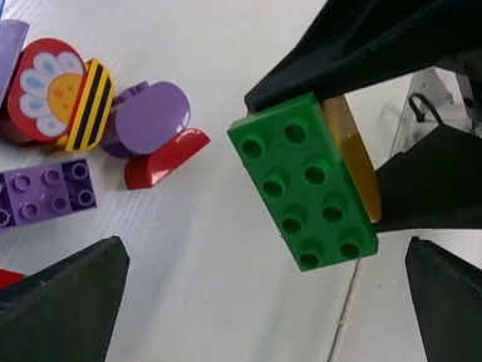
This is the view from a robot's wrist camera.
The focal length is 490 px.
Does a forward move of 9 cm leave the gripper's fingertips short of the purple brick at (11, 32)? Reply YES or NO.
Answer: YES
Is the green brick at (288, 150) sitting left or right of the purple brick at (11, 32) in the photo?
Answer: Right
Quick check: if the gripper pushes 8 cm straight ahead, do the fingertips stop short of the green brick at (288, 150)? Reply YES or NO.
Answer: NO
Assuming the purple brick at (11, 32) stays put, should the green brick at (288, 150) be carried down or up in the picture to reach it?
Answer: Up
